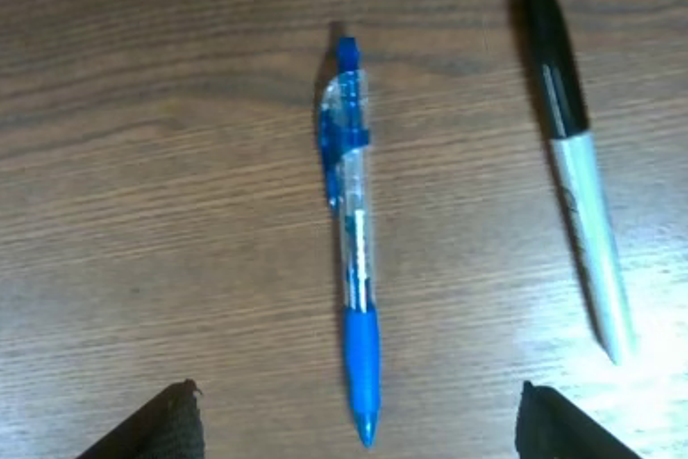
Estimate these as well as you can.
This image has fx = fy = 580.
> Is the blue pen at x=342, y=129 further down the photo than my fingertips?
No.
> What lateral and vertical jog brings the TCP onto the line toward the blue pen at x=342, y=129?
Left: 0.7 centimeters, up: 1.6 centimeters.
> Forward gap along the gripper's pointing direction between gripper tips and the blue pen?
Around 10.3 centimeters.
